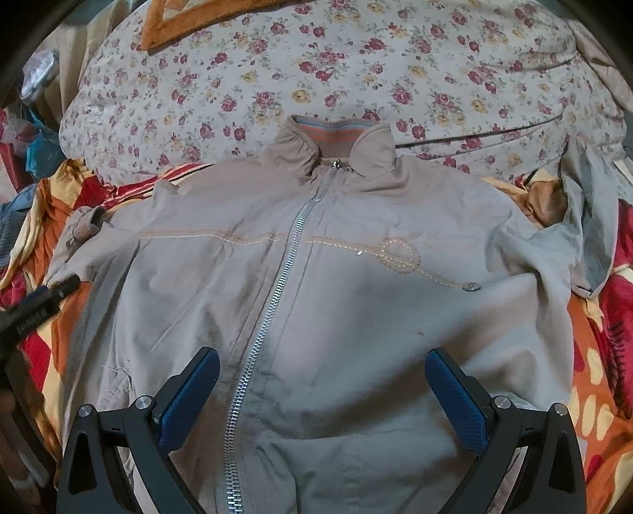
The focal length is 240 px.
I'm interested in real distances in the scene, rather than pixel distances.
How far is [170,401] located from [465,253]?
8.78 inches

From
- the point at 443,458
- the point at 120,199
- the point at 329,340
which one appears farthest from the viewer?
the point at 120,199

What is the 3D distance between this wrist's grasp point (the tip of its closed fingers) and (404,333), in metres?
0.05

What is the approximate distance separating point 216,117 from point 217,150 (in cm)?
5.7

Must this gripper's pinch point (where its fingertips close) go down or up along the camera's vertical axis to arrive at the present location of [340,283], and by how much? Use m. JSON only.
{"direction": "up", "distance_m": 0.034}

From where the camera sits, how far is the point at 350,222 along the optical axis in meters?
0.22

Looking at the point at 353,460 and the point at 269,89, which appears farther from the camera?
the point at 269,89

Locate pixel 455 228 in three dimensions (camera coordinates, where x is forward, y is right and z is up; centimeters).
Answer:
(20.1, 13.0, 4.9)

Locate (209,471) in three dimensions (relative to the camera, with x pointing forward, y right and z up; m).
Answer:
(0.088, -0.056, -0.098)

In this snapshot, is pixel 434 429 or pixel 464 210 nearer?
pixel 434 429

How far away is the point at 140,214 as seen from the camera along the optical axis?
0.27 meters

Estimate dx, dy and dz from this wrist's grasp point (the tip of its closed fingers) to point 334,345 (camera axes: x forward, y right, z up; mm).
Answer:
(12, 9, -2)

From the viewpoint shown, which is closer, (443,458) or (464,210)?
(443,458)

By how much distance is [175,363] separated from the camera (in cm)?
12.7

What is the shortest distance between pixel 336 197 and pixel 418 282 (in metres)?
0.13

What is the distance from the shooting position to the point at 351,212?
0.23 meters

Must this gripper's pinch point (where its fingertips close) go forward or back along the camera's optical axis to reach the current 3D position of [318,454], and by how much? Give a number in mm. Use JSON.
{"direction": "back", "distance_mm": 38}

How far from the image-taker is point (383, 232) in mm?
204

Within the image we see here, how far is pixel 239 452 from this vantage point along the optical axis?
97mm

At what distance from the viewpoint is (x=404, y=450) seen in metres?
0.09

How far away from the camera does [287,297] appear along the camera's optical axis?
16.9cm

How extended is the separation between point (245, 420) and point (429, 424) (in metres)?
0.10

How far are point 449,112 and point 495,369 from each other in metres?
0.32

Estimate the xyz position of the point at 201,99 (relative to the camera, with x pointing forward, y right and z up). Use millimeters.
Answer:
(292, -198, 307)

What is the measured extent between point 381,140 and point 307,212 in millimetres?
133

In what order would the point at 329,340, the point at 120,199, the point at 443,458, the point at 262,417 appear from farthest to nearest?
the point at 120,199 → the point at 329,340 → the point at 262,417 → the point at 443,458

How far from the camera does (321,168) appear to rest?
29.9 cm
